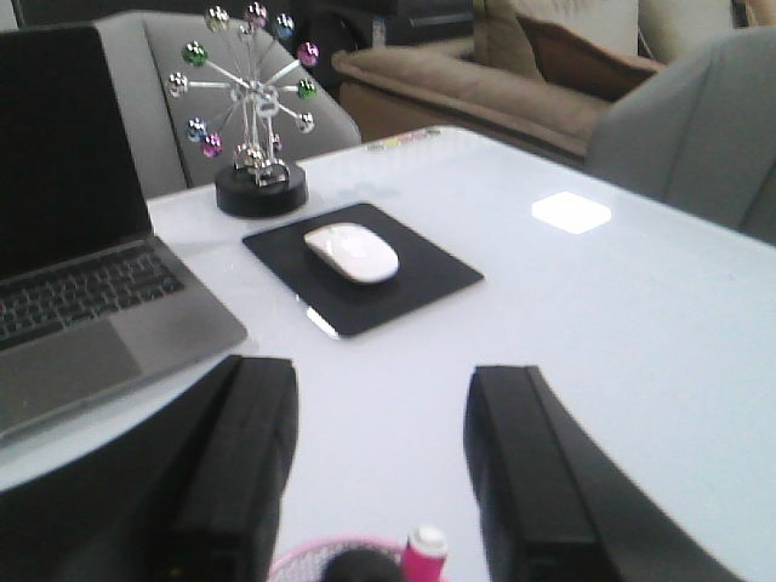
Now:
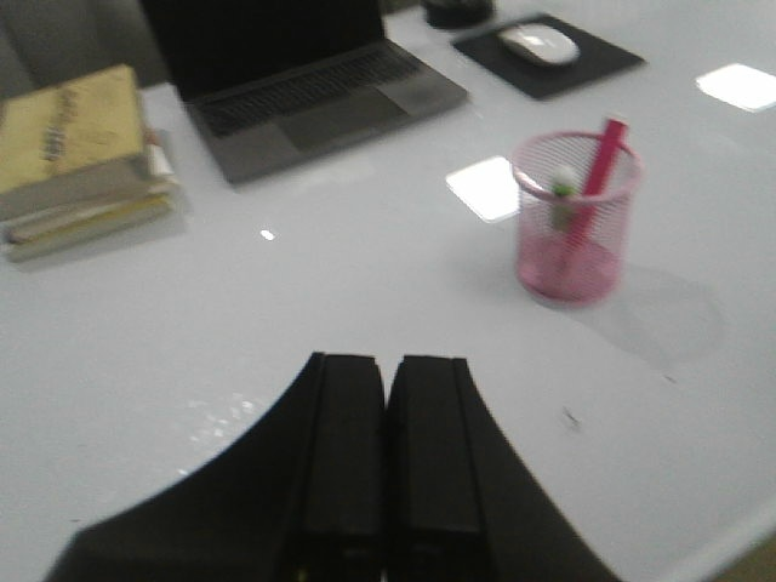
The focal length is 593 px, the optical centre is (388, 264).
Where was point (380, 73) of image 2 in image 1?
[123, 292]
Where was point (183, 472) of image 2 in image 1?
out of view
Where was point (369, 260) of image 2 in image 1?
out of view
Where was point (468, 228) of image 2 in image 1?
out of view
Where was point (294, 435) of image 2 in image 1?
on the gripper
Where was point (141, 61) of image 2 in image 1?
out of view
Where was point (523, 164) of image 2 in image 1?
out of view
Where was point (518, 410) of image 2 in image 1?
out of view
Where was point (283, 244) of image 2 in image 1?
out of view
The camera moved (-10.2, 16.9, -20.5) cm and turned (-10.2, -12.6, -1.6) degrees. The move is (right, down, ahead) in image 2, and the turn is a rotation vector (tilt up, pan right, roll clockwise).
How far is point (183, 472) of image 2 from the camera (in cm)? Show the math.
Match in image 1: out of view, so can't triangulate
Estimated depth ≈ 38.1 cm
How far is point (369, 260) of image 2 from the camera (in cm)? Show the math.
Match in image 1: out of view, so can't triangulate
Estimated depth ≈ 51.7 cm
